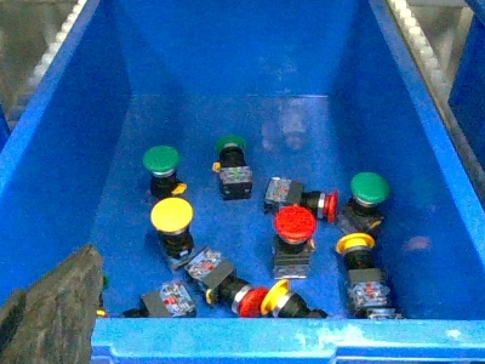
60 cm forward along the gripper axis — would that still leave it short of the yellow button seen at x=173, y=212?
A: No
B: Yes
A
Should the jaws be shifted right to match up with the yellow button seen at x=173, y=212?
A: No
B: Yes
A
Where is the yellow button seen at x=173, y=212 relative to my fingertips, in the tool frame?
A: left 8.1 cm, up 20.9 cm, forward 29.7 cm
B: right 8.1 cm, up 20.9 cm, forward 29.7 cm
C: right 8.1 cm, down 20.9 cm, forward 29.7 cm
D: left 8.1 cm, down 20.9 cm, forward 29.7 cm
D
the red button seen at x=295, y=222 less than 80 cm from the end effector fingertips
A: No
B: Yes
B
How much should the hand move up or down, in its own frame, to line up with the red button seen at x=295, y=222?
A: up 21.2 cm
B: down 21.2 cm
B
